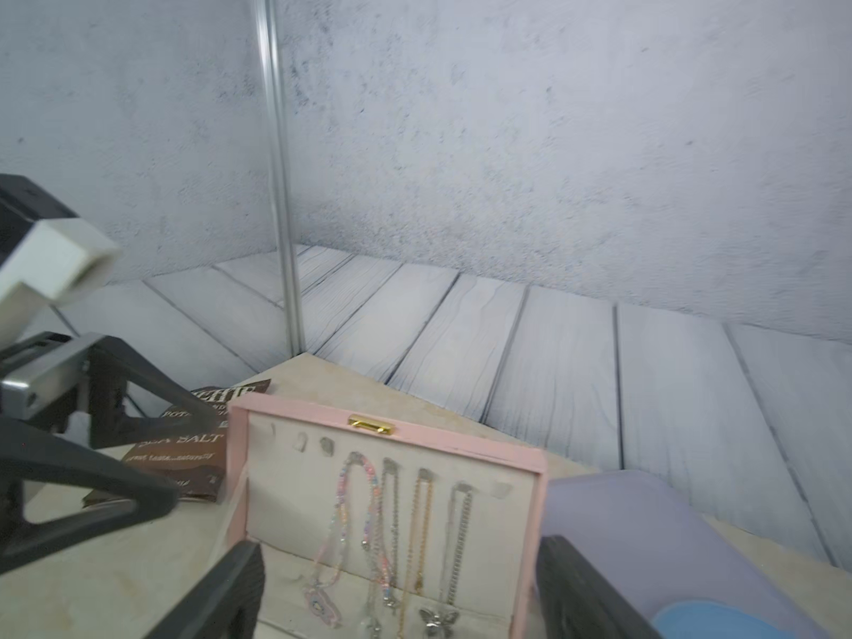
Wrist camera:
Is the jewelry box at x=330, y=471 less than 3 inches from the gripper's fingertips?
nope
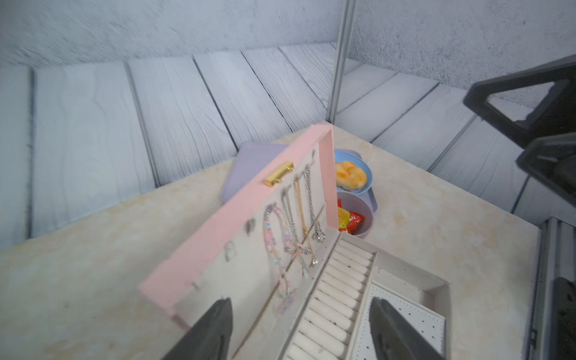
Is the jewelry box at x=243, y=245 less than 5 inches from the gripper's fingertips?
yep
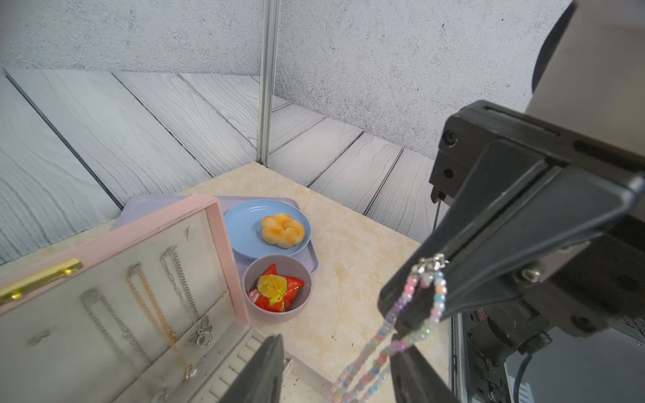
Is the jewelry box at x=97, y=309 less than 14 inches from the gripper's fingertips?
yep
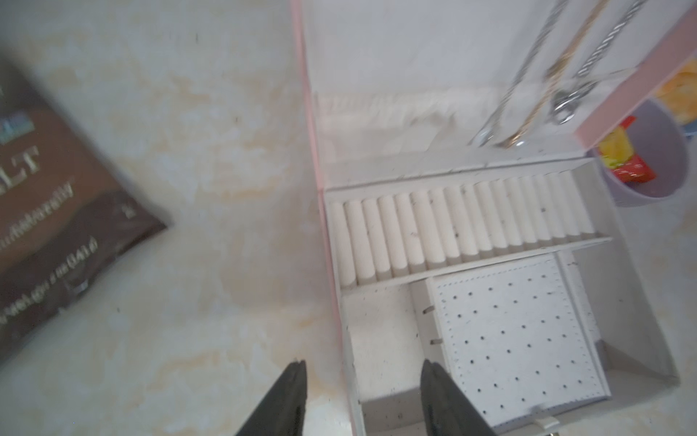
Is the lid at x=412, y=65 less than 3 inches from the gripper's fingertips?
nope
